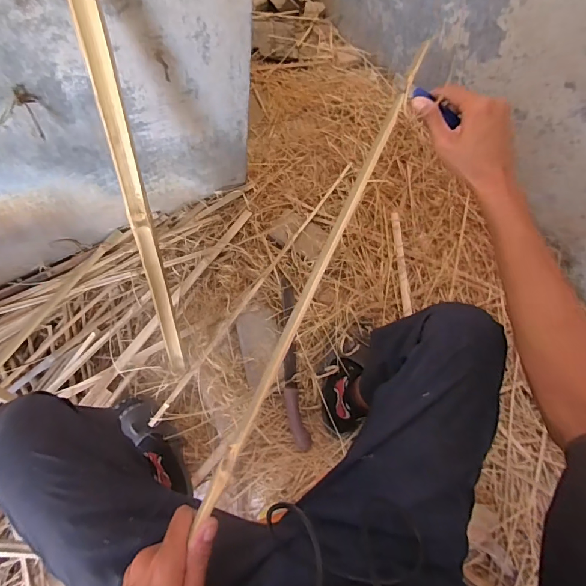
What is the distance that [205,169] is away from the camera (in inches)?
37.77

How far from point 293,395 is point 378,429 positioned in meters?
0.378

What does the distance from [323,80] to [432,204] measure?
0.616m

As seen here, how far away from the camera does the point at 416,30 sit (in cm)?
116.3

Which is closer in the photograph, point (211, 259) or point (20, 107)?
point (20, 107)

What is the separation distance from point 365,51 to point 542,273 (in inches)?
49.92

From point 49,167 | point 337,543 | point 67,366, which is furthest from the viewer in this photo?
point 67,366

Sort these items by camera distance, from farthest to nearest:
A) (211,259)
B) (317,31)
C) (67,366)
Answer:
(317,31) → (211,259) → (67,366)

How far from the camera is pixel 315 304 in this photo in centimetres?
101.5

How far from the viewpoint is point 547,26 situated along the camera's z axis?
34.32 inches

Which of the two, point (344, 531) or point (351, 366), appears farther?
point (351, 366)

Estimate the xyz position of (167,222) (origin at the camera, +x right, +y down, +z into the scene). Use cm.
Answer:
(-35.9, -20.4, 102.8)

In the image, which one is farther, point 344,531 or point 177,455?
point 177,455

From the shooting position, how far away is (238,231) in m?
1.049

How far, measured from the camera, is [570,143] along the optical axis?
0.962 metres

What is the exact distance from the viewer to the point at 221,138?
2.907 feet

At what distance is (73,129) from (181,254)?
0.418 meters

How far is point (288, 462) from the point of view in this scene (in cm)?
90.0

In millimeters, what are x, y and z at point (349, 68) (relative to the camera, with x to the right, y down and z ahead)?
(198, -819, 1325)

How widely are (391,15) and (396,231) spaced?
2.527 feet

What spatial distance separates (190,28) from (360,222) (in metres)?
0.644

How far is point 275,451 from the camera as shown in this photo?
90.0 centimetres

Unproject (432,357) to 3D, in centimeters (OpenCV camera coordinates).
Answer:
(17.5, 7.9, 52.4)
